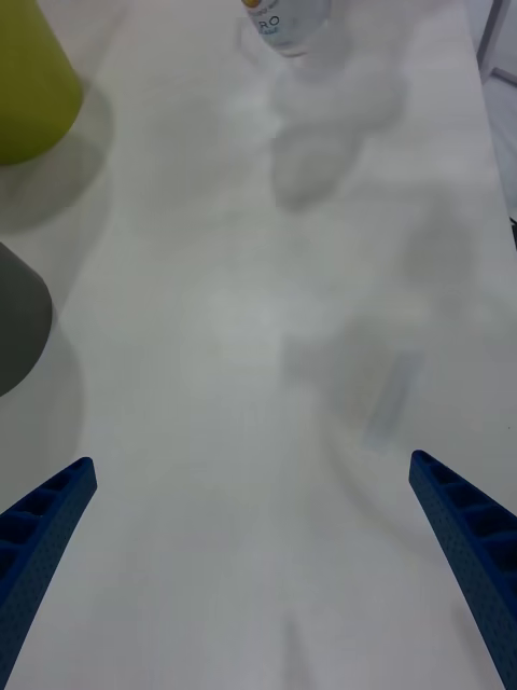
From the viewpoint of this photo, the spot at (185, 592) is 0.315 m away.
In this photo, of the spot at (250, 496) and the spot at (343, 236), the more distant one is the spot at (343, 236).
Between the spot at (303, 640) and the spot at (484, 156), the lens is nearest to the spot at (303, 640).
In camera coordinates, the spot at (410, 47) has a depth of 0.423 m.
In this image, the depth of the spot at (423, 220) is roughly 0.368 m.
